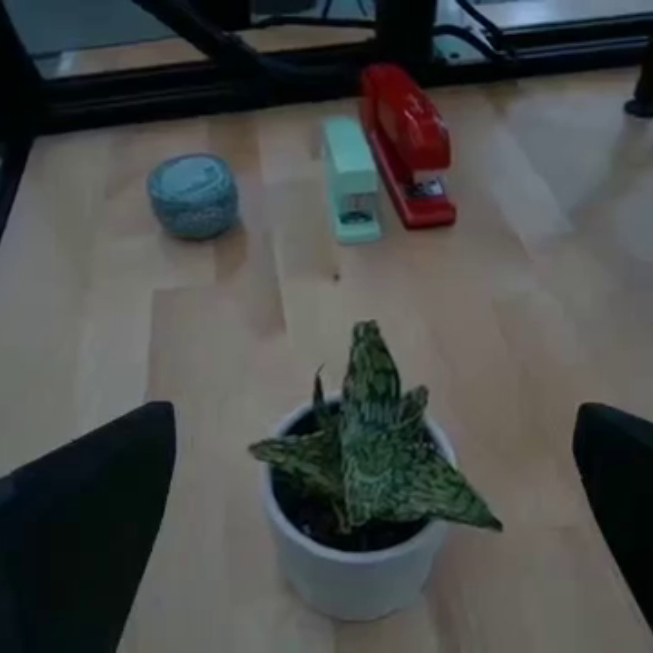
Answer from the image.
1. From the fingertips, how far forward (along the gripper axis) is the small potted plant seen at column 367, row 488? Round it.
About 3 in.
